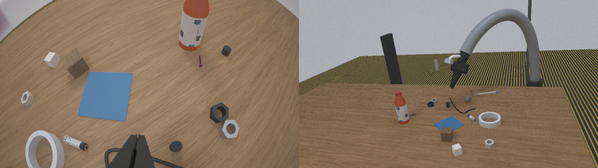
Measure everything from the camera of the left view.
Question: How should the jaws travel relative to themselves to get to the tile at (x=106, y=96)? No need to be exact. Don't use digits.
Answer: three inches left / zero inches up / six inches forward

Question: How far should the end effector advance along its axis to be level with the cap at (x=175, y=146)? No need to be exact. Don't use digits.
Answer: three inches

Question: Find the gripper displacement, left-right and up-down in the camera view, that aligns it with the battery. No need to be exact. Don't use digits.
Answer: five inches left / three inches down

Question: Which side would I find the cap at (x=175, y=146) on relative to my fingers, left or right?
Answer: right

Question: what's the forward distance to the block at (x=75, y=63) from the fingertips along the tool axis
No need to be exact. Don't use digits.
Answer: six inches

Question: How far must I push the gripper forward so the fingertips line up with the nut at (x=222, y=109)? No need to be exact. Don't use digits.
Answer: five inches

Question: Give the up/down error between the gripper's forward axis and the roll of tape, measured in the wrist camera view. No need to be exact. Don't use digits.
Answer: three inches down

